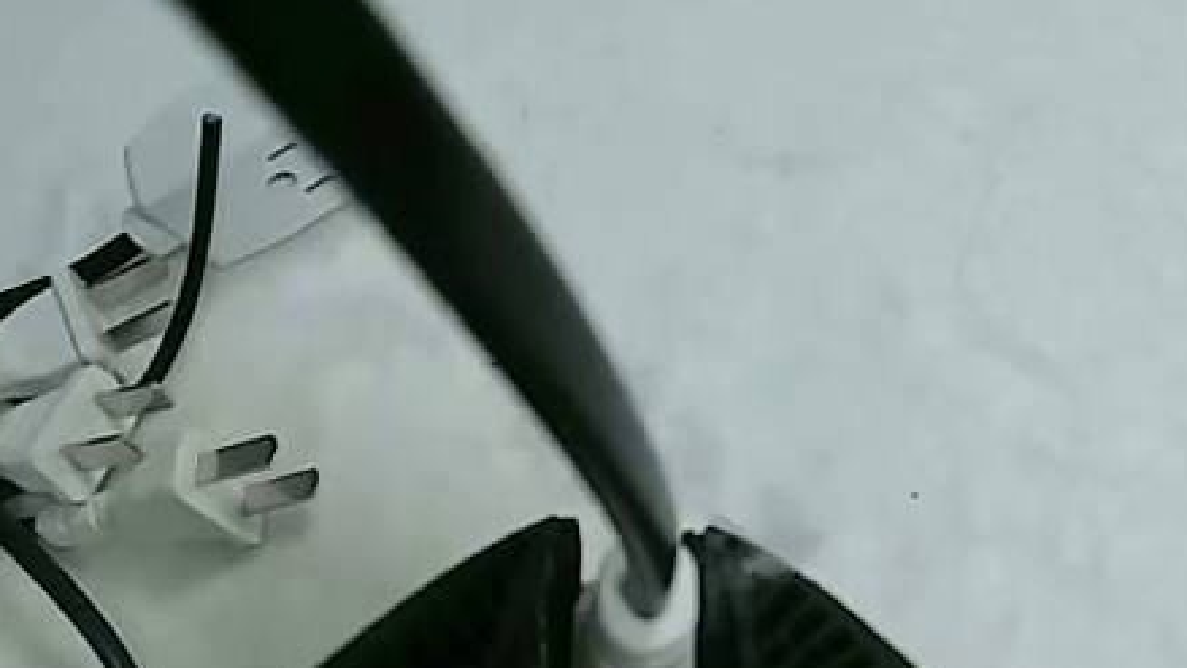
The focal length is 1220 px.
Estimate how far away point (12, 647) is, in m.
0.224
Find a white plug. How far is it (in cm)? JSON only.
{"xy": [193, 488], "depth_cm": 21.1}
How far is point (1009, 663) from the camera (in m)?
0.190
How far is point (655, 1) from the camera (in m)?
0.260
